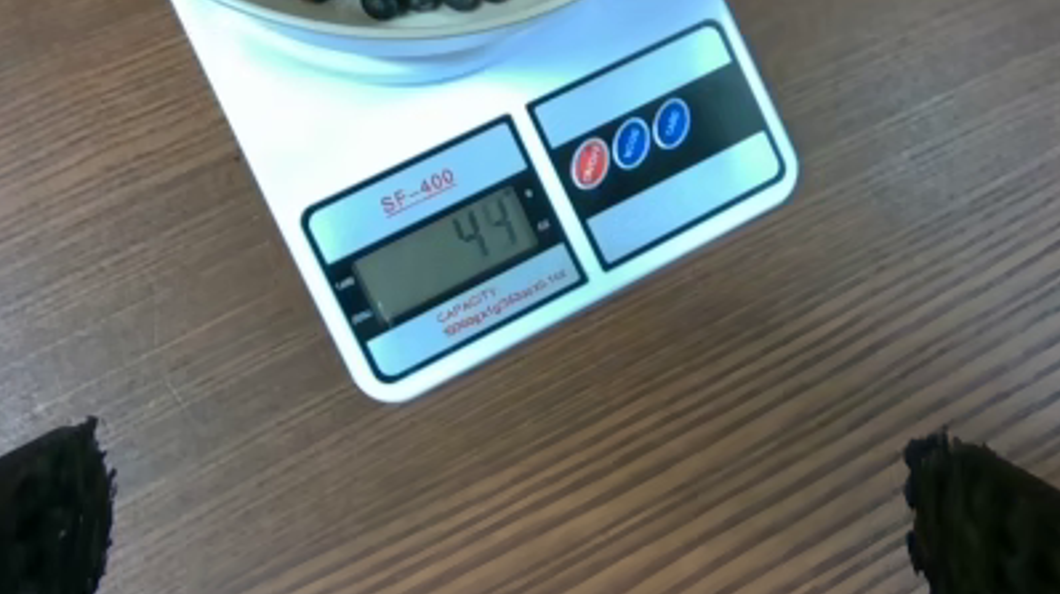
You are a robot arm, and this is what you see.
Determine the length of the display. (Unit: cm) Roughly is fine. Write numbers in words.
=> five centimetres
What width must the gripper clear to close on the display (cm)? Roughly is fine. Write numbers in words.
=> two centimetres
